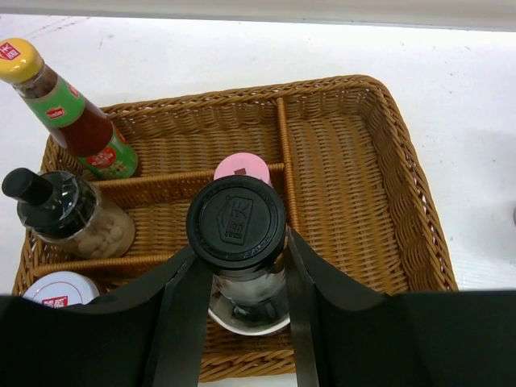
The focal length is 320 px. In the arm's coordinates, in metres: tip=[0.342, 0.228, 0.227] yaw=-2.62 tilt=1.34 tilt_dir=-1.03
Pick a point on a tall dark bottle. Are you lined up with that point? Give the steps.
Tall dark bottle: at (236, 222)
Spot straight below the gripper: (248, 237)
Gap right in the image ≈ 0.001 m
Gap up in the image ≈ -0.010 m, after correcting for the viewing angle (in raw pixels, the point is above the landing spot)
Image right, in the arm's axes = (cos(yaw), sin(yaw)) = (cos(-2.62), sin(-2.62)) = (-0.867, -0.498)
Image up, in the arm's axes = (-sin(yaw), cos(yaw)) = (0.498, -0.867)
Move = gap right · image right + gap up · image up = 0.001 · (-0.867, -0.498) + (-0.010) · (0.498, -0.867) = (-0.006, 0.008) m
Target = tip + move = (0.342, 0.228) + (-0.006, 0.008) = (0.336, 0.236) m
Length of the move = √((-0.006)² + 0.008²) = 0.010 m
Lined up (within 0.02 m)? 0.010 < 0.02, so yes
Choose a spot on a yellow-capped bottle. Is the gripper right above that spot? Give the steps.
Yellow-capped bottle: at (56, 105)
Spot straight below the gripper: (248, 237)
Gap right in the image ≈ -0.166 m
Gap up in the image ≈ 0.135 m
Image right, in the arm's axes = (cos(yaw), sin(yaw)) = (cos(-2.62), sin(-2.62)) = (-0.867, -0.498)
Image up, in the arm's axes = (-sin(yaw), cos(yaw)) = (0.498, -0.867)
Move = gap right · image right + gap up · image up = -0.166 · (-0.867, -0.498) + 0.135 · (0.498, -0.867) = (0.211, -0.034) m
Target = tip + move = (0.342, 0.228) + (0.211, -0.034) = (0.553, 0.194) m
Length of the move = √(0.211² + (-0.034)²) = 0.214 m
Lined up (within 0.02 m)? 0.214 ≥ 0.02, so no
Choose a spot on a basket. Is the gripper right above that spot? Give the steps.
Basket: at (407, 210)
Spot straight below the gripper: (248, 237)
Gap right in the image ≈ 0.136 m
Gap up in the image ≈ 0.076 m
Image right, in the arm's axes = (cos(yaw), sin(yaw)) = (cos(-2.62), sin(-2.62)) = (-0.867, -0.498)
Image up, in the arm's axes = (-sin(yaw), cos(yaw)) = (0.498, -0.867)
Move = gap right · image right + gap up · image up = 0.136 · (-0.867, -0.498) + 0.076 · (0.498, -0.867) = (-0.080, -0.134) m
Target = tip + move = (0.342, 0.228) + (-0.080, -0.134) = (0.262, 0.094) m
Length of the move = √((-0.080)² + (-0.134)²) = 0.156 m
Lined up (within 0.02 m)? 0.156 ≥ 0.02, so no
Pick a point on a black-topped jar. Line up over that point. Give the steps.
Black-topped jar: at (68, 214)
Spot straight below the gripper: (248, 237)
Gap right in the image ≈ -0.163 m
Gap up in the image ≈ 0.057 m
Image right, in the arm's axes = (cos(yaw), sin(yaw)) = (cos(-2.62), sin(-2.62)) = (-0.867, -0.498)
Image up, in the arm's axes = (-sin(yaw), cos(yaw)) = (0.498, -0.867)
Move = gap right · image right + gap up · image up = -0.163 · (-0.867, -0.498) + 0.057 · (0.498, -0.867) = (0.170, 0.032) m
Target = tip + move = (0.342, 0.228) + (0.170, 0.032) = (0.512, 0.260) m
Length of the move = √(0.170² + 0.032²) = 0.173 m
Lined up already (within 0.02 m)? 0.173 ≥ 0.02, so no
